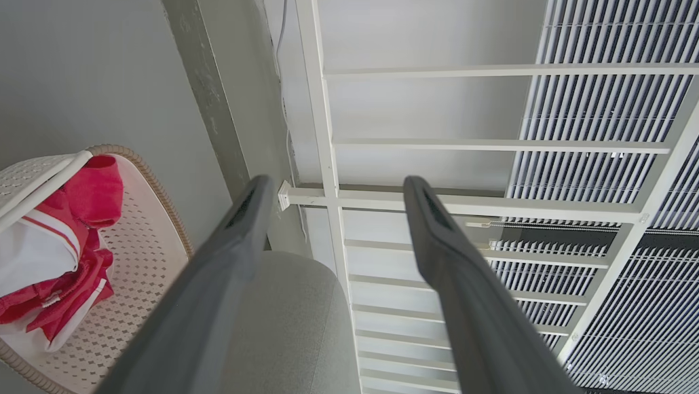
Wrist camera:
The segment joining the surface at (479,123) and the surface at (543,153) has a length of 0.224 m.
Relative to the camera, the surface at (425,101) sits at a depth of 1.022 m.
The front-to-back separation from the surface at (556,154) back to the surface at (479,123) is 0.167 m.
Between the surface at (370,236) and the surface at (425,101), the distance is 0.572 m.
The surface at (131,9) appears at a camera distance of 0.495 m.
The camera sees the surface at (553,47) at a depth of 0.711 m.
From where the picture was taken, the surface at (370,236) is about 1.339 m away.
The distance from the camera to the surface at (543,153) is 0.880 m.
